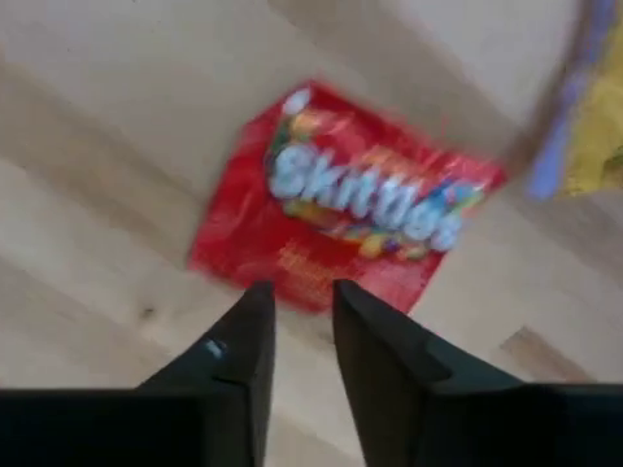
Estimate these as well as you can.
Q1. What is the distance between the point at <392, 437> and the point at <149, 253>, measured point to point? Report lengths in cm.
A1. 9.8 centimetres

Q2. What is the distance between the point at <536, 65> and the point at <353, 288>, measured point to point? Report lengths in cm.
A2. 8.5 centimetres

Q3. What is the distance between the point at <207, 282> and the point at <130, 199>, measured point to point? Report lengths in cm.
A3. 3.8 centimetres

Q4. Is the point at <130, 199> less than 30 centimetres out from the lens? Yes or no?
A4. Yes

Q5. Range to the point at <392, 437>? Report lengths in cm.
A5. 7.3 centimetres

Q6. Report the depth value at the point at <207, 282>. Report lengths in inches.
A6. 5.6 inches

